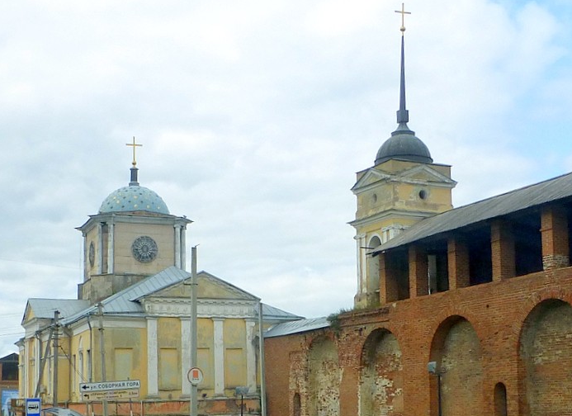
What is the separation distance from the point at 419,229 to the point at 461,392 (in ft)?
20.6

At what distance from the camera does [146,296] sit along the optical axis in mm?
52668

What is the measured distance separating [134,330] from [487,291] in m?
27.0

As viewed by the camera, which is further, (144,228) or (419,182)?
(144,228)

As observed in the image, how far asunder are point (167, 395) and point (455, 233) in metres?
25.9

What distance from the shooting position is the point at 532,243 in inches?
1273

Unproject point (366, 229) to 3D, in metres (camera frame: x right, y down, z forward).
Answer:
(4.07, 1.10, 51.32)

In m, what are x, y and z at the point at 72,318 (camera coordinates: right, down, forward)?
(-12.41, 6.40, 59.28)

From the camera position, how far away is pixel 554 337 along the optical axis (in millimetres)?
27630

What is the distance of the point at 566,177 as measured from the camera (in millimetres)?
29316

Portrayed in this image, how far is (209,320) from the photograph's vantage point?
54.2 meters

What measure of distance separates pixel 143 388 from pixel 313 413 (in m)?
12.8

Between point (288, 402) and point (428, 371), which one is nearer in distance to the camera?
point (428, 371)

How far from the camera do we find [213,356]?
53873 mm

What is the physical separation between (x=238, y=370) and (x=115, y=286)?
11029 millimetres

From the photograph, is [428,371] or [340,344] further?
[340,344]

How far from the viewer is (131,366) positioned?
52.1 meters

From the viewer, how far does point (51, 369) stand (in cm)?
5939

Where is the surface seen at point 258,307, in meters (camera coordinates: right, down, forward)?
(-1.35, 4.92, 50.40)

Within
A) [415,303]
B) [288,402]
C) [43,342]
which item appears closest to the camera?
[415,303]

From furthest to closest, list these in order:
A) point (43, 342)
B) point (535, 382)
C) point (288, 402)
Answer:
point (43, 342) > point (288, 402) > point (535, 382)

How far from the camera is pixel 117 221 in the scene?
62042mm

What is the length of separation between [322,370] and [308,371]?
0.71 metres
